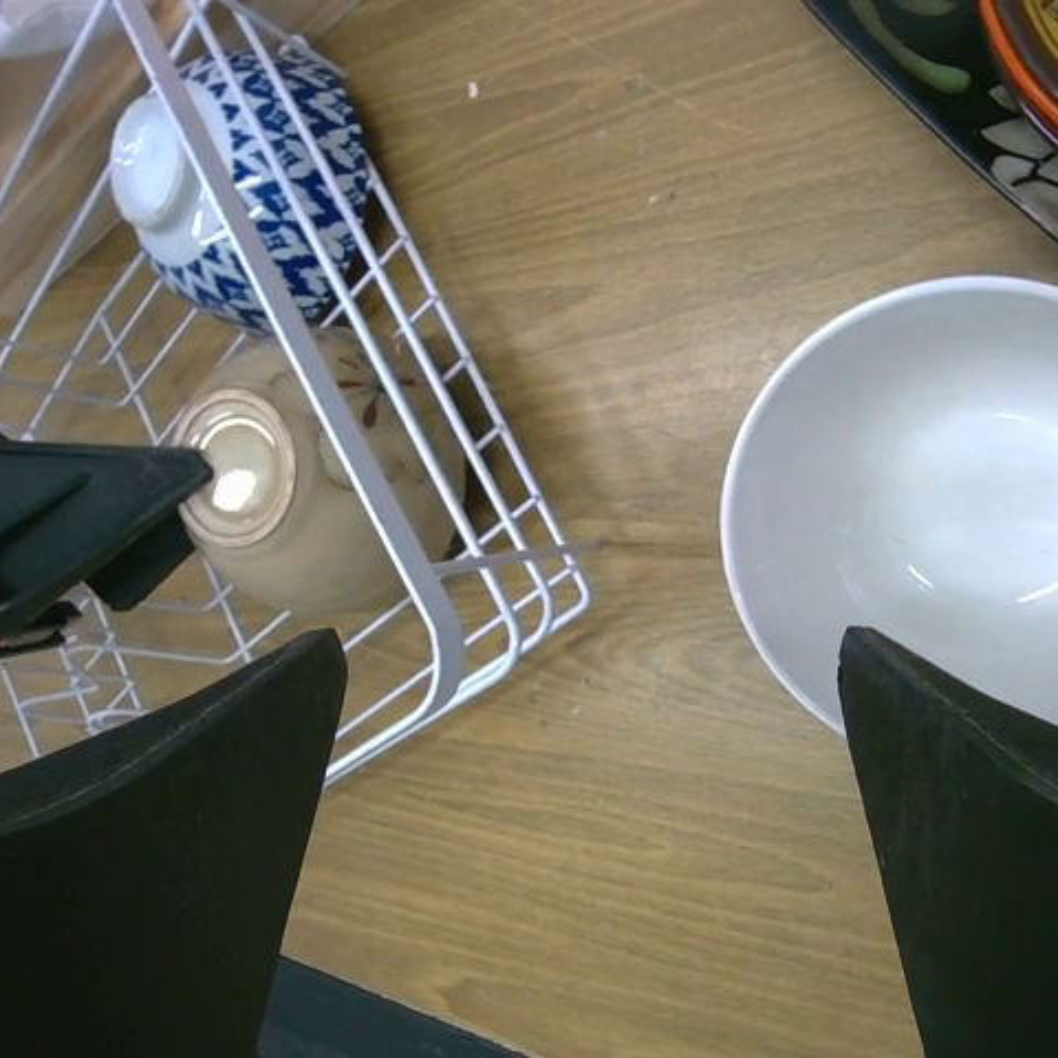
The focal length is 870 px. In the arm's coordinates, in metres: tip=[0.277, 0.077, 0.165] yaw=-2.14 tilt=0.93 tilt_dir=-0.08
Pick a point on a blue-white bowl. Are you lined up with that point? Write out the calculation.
Blue-white bowl: pixel (159, 197)
Spot straight below the gripper: (802, 578)
Gap right in the image ≈ -0.240 m
Gap up in the image ≈ 0.135 m
Image right, in the arm's axes = (cos(yaw), sin(yaw)) = (cos(-2.14), sin(-2.14)) = (-0.539, -0.842)
Image up, in the arm's axes = (-sin(yaw), cos(yaw)) = (0.842, -0.539)
Move = gap right × image right + gap up × image up = -0.240 × (-0.539, -0.842) + 0.135 × (0.842, -0.539) = (0.243, 0.129) m
Target = tip + move = (0.277, 0.077) + (0.243, 0.129) = (0.520, 0.206) m
Length of the move = √(0.243² + 0.129²) = 0.275 m
Lined up (within 0.02 m)? 0.275 ≥ 0.02, so no
